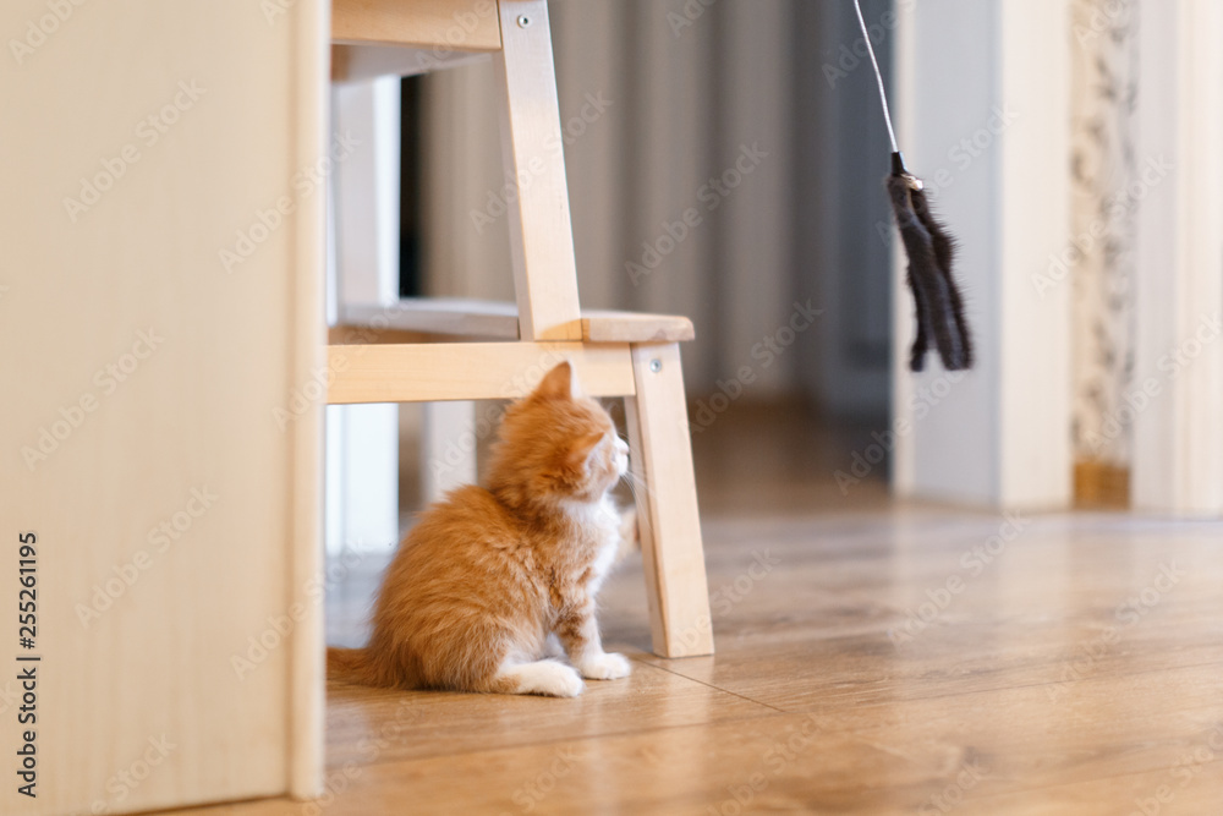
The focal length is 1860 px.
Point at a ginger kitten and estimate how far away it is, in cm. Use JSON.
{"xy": [509, 563], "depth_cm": 124.0}
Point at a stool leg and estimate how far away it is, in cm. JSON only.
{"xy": [667, 504], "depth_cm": 131.5}
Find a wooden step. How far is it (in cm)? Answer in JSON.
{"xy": [495, 322], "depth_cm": 135.9}
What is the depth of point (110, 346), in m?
1.00
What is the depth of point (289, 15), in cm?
102.0
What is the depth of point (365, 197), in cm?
186.0
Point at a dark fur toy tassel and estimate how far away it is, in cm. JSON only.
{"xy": [928, 273], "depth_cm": 117.5}
